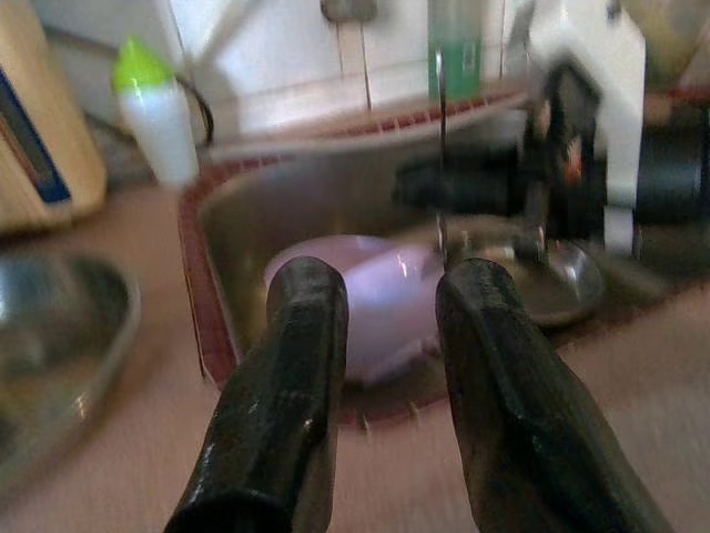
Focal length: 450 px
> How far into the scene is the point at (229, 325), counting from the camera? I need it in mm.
245 millimetres
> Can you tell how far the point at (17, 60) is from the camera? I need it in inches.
10.6 inches
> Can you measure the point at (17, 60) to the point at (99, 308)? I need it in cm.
16.7 centimetres
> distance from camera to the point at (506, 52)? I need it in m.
0.580 metres
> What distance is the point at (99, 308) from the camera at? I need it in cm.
23.1 centimetres
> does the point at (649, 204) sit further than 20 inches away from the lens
no
